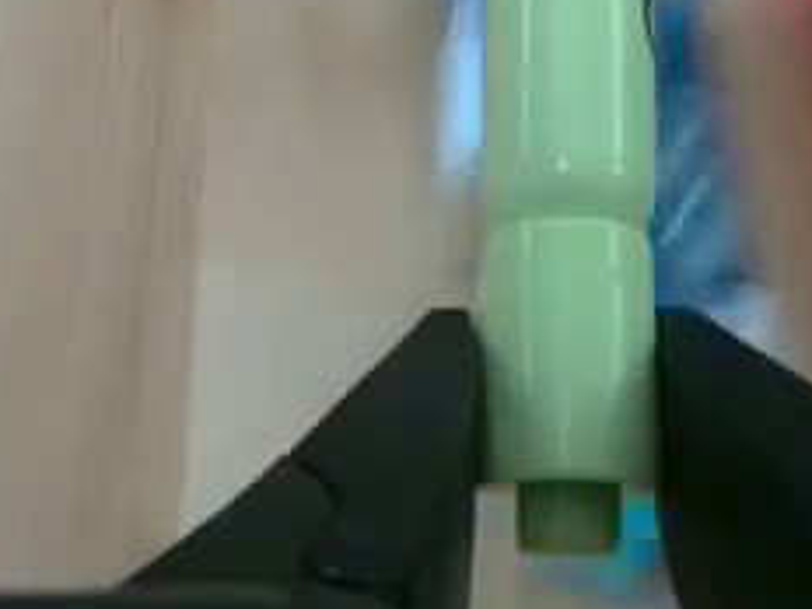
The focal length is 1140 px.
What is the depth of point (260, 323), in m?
0.183
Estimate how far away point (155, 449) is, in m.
0.171
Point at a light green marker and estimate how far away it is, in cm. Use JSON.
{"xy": [565, 306], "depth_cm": 9.7}
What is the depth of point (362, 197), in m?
0.196
